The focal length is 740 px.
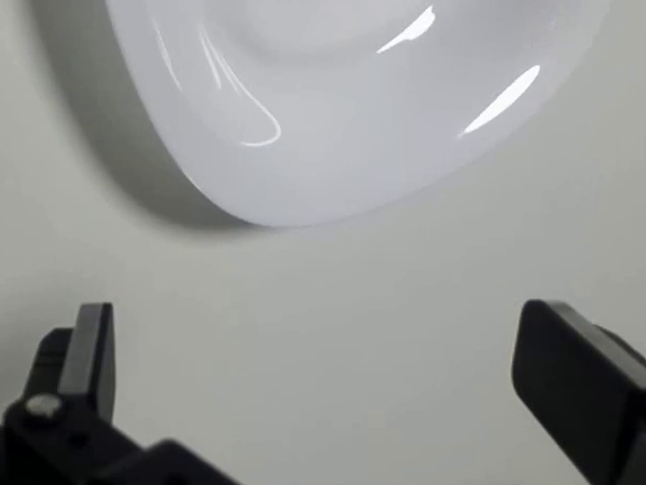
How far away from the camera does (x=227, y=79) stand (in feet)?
0.841

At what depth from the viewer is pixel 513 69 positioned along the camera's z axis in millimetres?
318

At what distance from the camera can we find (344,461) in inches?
16.09

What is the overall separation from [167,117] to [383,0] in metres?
0.112

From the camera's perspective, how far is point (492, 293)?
417mm

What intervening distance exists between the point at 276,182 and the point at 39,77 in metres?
0.089

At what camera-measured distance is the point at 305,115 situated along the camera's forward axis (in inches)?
11.10

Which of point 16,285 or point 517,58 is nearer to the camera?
point 16,285

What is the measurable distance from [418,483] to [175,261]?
0.243 meters

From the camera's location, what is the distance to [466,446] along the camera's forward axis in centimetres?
46.8

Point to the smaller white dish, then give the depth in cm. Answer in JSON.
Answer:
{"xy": [351, 117], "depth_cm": 29.2}

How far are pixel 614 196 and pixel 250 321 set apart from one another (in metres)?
0.223

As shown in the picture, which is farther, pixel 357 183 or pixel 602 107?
pixel 602 107

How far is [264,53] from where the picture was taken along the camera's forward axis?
0.272 m

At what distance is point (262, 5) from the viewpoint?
10.42 inches

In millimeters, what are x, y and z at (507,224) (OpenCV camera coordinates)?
(89, -9, 398)

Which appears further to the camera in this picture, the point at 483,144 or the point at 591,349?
the point at 483,144

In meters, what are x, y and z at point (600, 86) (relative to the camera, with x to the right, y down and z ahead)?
(0.130, -0.075, 0.392)
